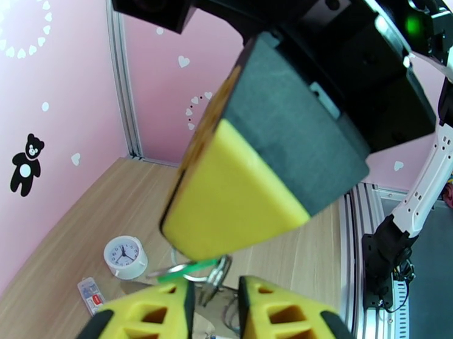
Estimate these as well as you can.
With one ping from a sonar on the camera, would it pick up the echo off the small white clock at (124, 256) after the one off the green key at (188, 269)?
yes
If the gripper moved left, as seen from its wrist camera, would that carry it toward the small white clock at (124, 256)?
yes
Turning the photo 90 degrees so its right edge becomes the bottom, would the small white clock at (124, 256) be below or above the gripper?
above
